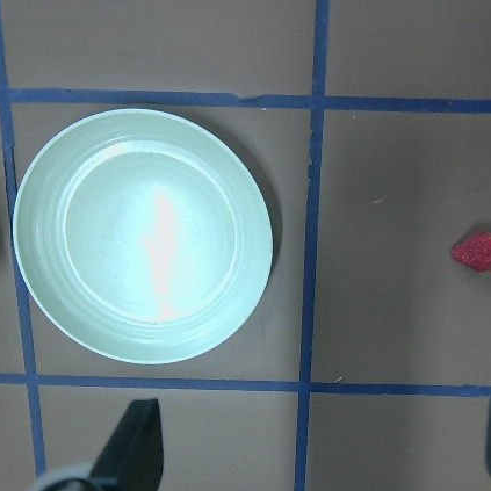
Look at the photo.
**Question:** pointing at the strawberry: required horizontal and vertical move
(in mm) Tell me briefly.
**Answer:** About 131 mm right and 5 mm up.

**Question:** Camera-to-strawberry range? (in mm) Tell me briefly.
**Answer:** Looks like 411 mm.

